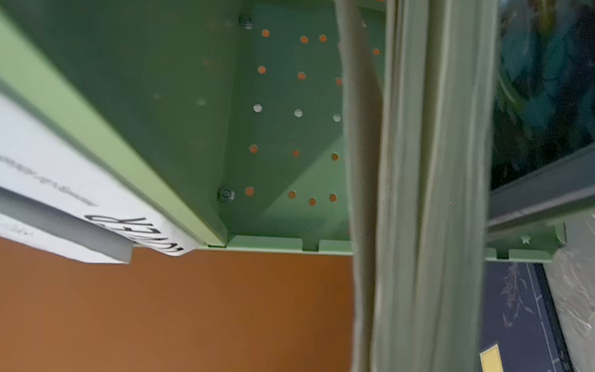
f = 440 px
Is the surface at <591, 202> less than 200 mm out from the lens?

Yes.

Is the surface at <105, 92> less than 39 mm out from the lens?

No.

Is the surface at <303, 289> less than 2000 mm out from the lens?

Yes.

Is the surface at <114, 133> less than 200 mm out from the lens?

Yes.

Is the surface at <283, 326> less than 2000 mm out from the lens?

Yes.

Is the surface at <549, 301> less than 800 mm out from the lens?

Yes.

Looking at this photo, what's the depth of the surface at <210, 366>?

758 mm or so.

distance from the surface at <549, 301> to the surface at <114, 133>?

Around 361 mm, point to point.

